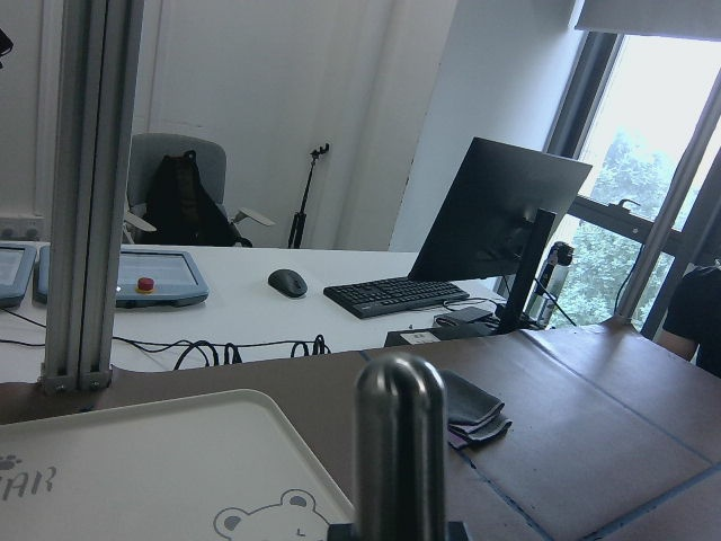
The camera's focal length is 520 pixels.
Estimate how far from the lens the steel muddler at <399, 440> is. (in m) Leave out the unit. 0.12
Judging from the image, how far is point <658, 360> from the steel muddler at <399, 440>? (in m) Leave out the unit. 1.20
What's the distance to point <658, 360> from the camera position? (in m) Leave out the unit. 1.13
nearer the camera? point <183, 158> or point <126, 491> point <126, 491>
Tell me the distance from the viewpoint to point <195, 113>. (in m) Leave out the unit. 2.55
which of point <152, 160> and point <625, 340> does the camera see from farther away point <152, 160>
Please give distance of point <625, 340> from point <126, 491>. (in m) Leave out the unit. 1.09
What is the direct line distance between point <195, 113> and point <152, 160>? (in m) Leave out the unit. 0.67
